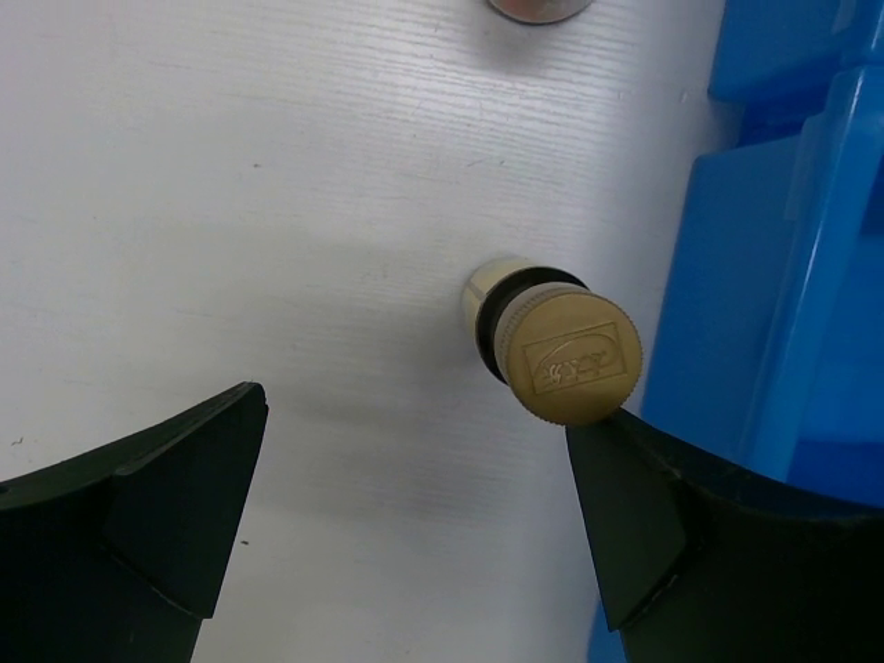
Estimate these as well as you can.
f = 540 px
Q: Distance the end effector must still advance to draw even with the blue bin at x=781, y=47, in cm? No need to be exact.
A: about 11cm
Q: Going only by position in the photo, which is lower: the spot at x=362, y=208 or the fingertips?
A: the fingertips
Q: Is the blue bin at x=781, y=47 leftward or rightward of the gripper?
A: right
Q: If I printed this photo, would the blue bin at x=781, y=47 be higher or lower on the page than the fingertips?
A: higher
